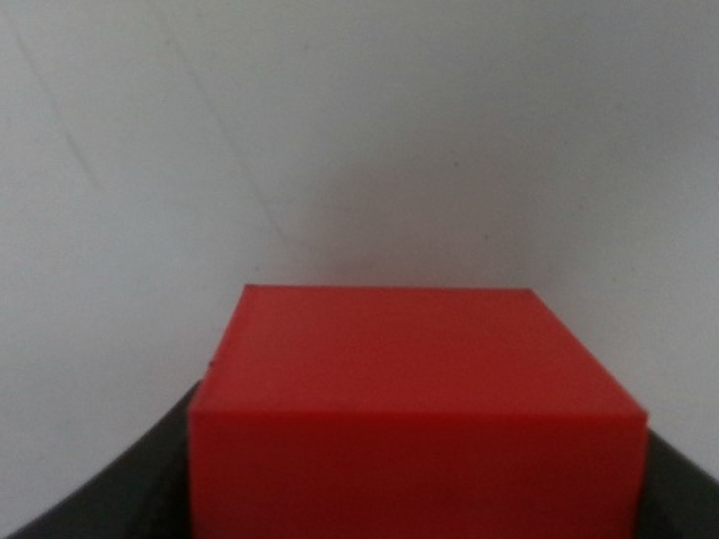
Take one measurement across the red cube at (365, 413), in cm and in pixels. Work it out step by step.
Actual size ≈ 5.4 cm
Edge pixels: (189, 413), (645, 413)
Size in pixels = 645 − 189 = 456 px
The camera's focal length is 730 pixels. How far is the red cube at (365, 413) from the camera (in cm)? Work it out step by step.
Depth = focal length × actual size / size in pixels = 730 × 5.4 / 456 = 8.6 cm
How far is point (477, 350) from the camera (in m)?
0.11
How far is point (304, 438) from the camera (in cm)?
8.4
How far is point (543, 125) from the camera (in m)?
0.14
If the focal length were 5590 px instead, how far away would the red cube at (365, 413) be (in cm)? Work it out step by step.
Depth = focal length × actual size / size in pixels = 5590 × 5.4 / 456 = 66.2 cm
